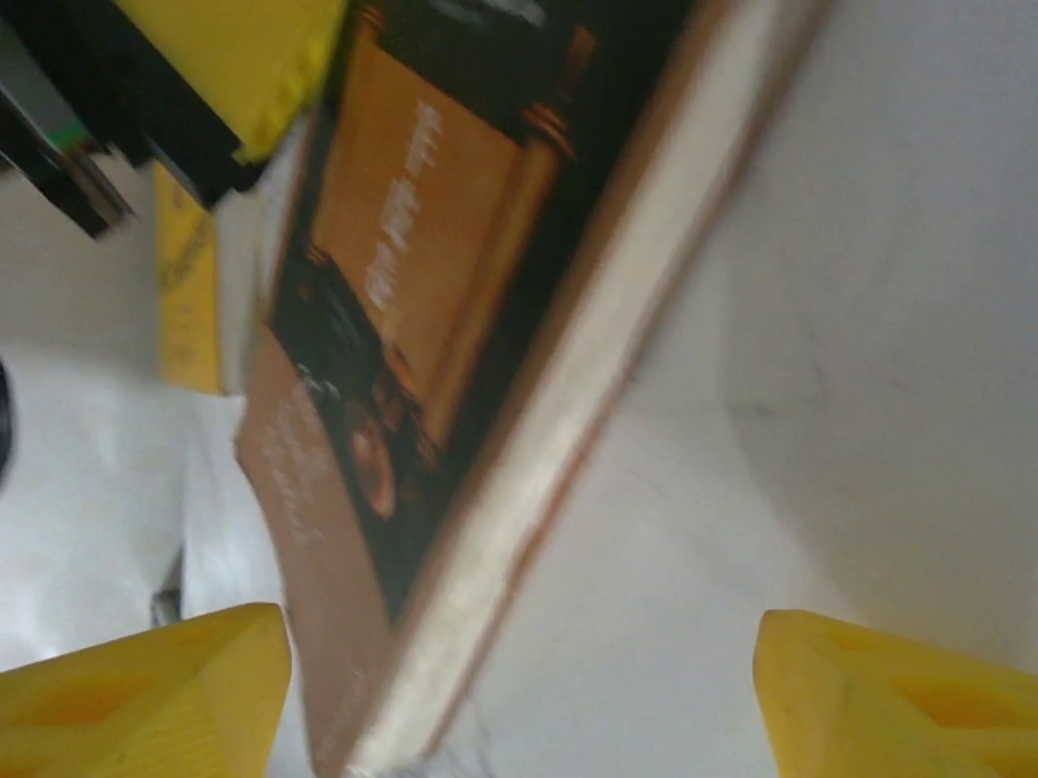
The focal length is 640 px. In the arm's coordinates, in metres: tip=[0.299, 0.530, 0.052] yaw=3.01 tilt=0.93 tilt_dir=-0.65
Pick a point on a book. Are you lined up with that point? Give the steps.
Book: pixel (521, 162)
Going straight down, the gripper lands at: (673, 588)
Gap right in the picture ≈ -0.016 m
Gap up in the picture ≈ 0.077 m
Picture right, in the arm's axes = (cos(yaw), sin(yaw)) = (cos(3.01), sin(3.01)) = (-0.991, 0.131)
Picture up, in the arm's axes = (-sin(yaw), cos(yaw)) = (-0.131, -0.991)
Move = gap right × picture right + gap up × picture up = -0.016 × (-0.991, 0.131) + 0.077 × (-0.131, -0.991) = (0.006, -0.078) m
Target = tip + move = (0.299, 0.530) + (0.006, -0.078) = (0.305, 0.452) m
Distance to move = √(0.006² + (-0.078)²) = 0.078 m
Lined up (within 0.02 m)? 0.078 ≥ 0.02, so no
